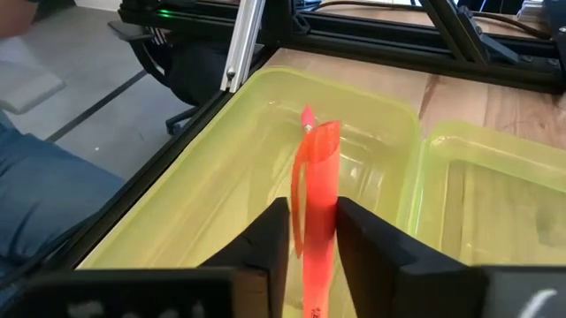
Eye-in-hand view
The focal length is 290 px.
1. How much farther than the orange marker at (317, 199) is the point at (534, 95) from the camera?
18.3 centimetres
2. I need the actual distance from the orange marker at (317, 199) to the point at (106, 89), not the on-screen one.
202.9 centimetres
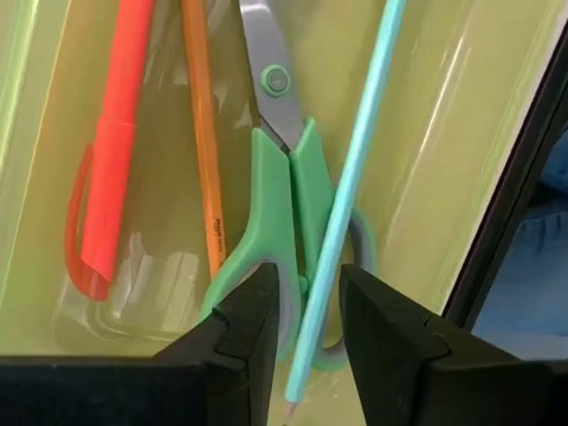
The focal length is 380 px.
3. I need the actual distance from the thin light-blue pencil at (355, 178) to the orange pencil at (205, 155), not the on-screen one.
5.8 centimetres
